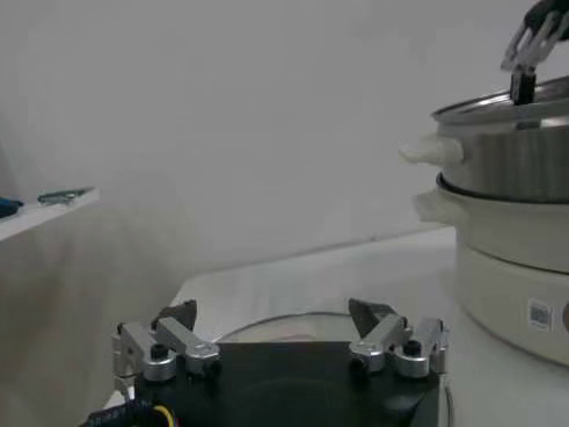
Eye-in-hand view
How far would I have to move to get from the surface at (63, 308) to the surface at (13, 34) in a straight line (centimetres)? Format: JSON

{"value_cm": 52.9}

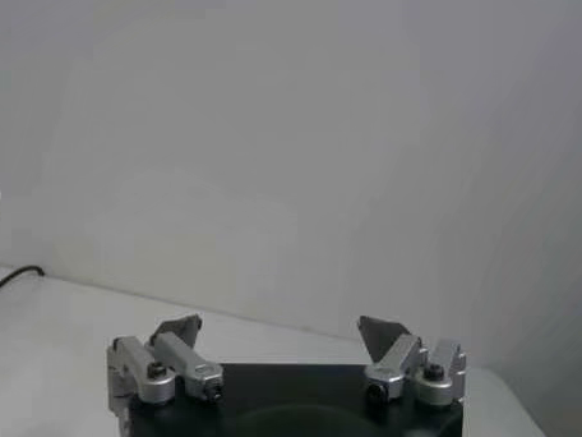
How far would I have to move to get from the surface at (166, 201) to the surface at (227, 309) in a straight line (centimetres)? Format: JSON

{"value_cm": 16.7}

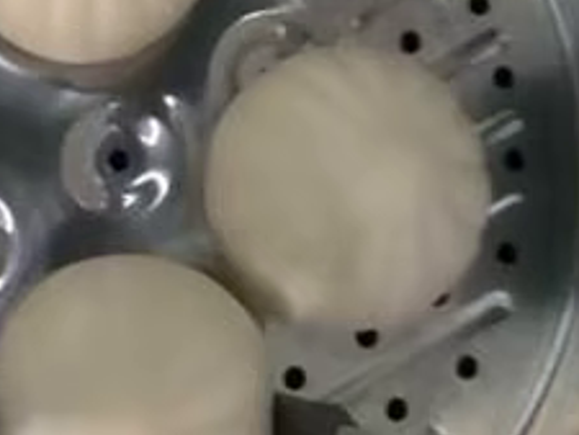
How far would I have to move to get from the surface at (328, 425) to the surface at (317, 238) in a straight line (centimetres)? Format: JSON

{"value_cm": 4.5}

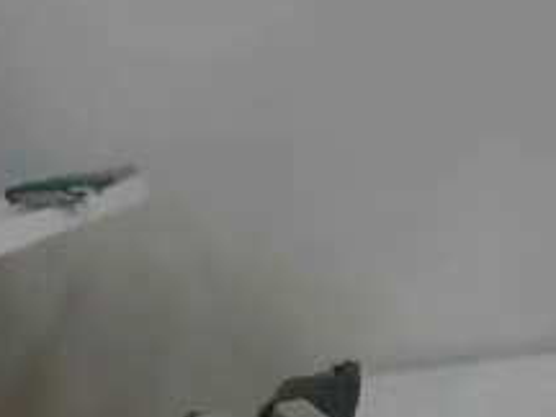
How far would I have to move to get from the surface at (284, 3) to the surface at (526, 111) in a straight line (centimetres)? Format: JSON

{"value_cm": 21.0}

